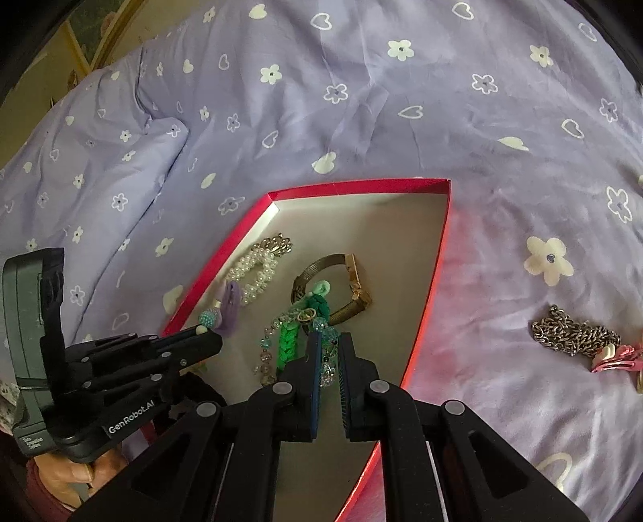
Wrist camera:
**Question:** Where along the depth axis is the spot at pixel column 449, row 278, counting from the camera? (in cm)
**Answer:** I'd estimate 15.2 centimeters.

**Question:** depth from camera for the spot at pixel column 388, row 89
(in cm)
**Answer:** Close to 29.8 centimeters.

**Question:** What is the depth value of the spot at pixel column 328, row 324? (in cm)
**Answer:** I'd say 15.6 centimeters.

